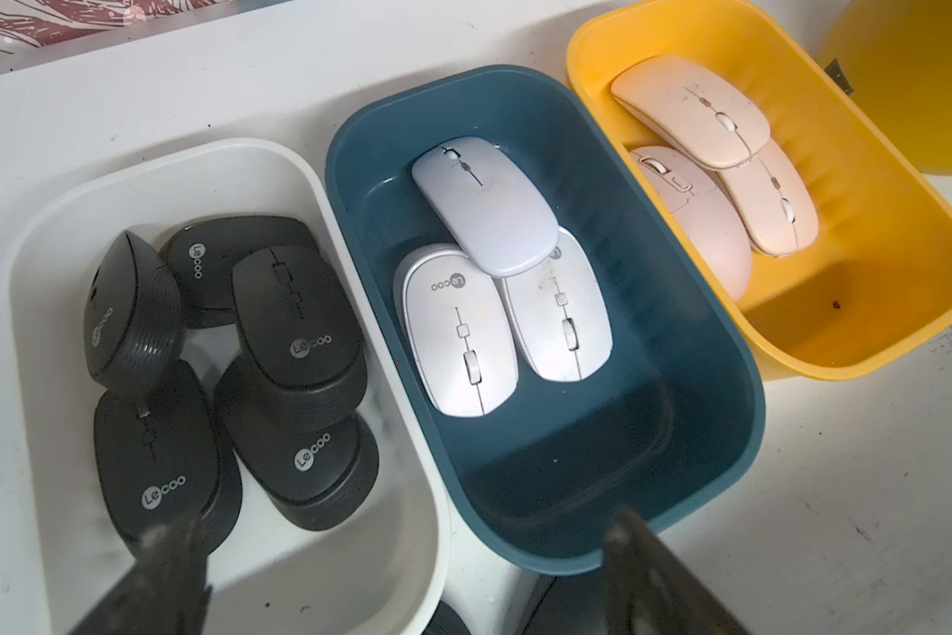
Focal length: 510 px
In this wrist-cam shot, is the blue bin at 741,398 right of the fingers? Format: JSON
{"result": true}
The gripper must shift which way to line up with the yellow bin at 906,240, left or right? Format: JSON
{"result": "right"}
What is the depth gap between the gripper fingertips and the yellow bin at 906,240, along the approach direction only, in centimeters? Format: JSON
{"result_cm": 22.1}
